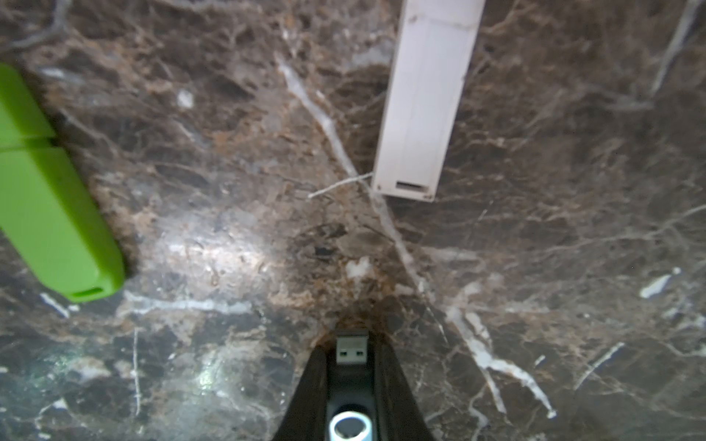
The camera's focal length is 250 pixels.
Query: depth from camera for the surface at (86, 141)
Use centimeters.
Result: Maybe 6.8 centimeters.
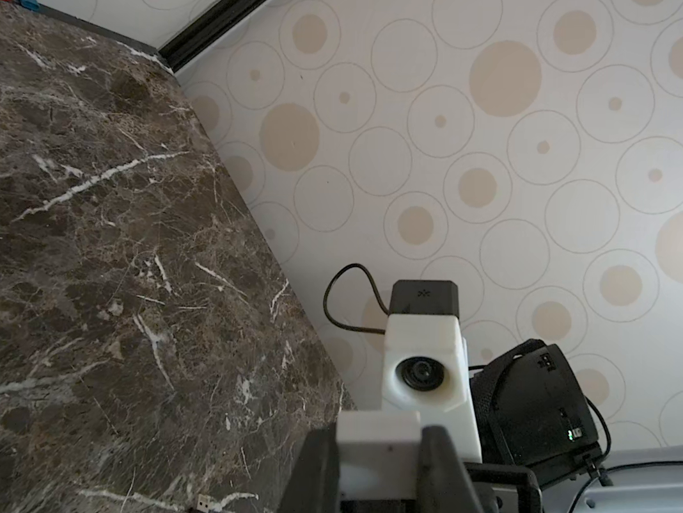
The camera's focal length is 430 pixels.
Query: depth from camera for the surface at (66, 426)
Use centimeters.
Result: Maybe 31.8 centimeters.
